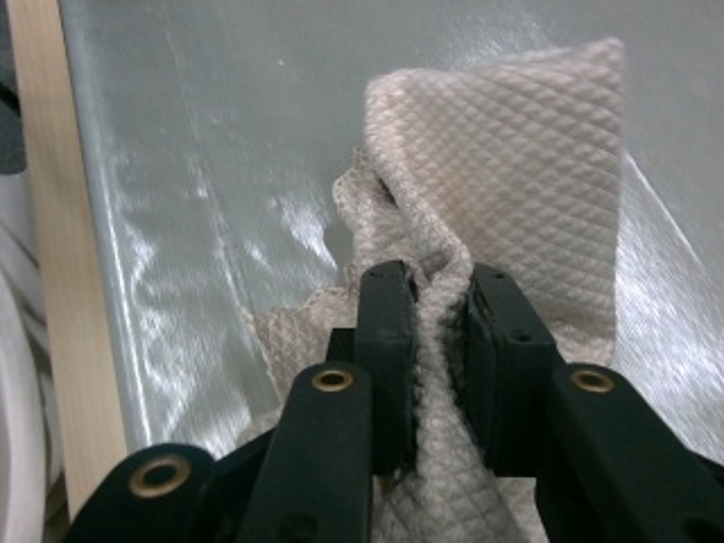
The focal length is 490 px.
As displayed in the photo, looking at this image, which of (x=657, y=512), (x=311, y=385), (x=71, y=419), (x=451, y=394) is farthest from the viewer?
(x=71, y=419)

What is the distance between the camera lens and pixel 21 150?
3.588 feet

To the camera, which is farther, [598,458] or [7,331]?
[7,331]

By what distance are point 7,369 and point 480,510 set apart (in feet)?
1.09

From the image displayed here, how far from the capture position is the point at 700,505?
5.3 cm

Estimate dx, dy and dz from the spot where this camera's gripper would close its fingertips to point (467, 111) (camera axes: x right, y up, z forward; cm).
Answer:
(2.3, 6.4, 6.3)

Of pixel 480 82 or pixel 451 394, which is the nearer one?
pixel 451 394

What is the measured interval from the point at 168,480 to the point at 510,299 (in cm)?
7.1

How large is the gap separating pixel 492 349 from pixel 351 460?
3.5cm

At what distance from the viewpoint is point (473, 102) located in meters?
0.17

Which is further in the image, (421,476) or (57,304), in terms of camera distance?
(57,304)

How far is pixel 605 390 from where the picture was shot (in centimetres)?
7.6

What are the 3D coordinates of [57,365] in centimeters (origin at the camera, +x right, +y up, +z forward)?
(-17.7, -5.5, 29.5)

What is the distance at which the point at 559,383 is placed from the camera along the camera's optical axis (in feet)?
0.25

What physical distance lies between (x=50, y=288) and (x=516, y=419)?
32.0 cm

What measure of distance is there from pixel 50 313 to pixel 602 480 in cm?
33.2

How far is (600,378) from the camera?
7.9 centimetres

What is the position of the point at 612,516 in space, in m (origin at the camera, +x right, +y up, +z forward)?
(0.030, -0.030, 0.058)

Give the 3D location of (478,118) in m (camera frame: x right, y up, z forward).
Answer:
(0.042, 0.054, 0.173)

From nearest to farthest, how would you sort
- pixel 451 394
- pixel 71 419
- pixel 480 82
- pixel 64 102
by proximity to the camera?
pixel 451 394 → pixel 480 82 → pixel 71 419 → pixel 64 102

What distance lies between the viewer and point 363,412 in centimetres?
7.0

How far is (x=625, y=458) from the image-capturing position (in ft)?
0.20

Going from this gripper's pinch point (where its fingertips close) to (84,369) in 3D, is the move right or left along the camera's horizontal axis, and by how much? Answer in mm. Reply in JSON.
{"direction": "left", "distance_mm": 176}

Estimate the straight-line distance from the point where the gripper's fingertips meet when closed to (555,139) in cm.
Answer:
8.6

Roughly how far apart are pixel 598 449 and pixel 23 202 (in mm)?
454

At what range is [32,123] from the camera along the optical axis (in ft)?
1.22

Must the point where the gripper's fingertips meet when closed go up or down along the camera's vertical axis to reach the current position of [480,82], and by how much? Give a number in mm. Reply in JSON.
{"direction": "up", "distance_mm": 72}
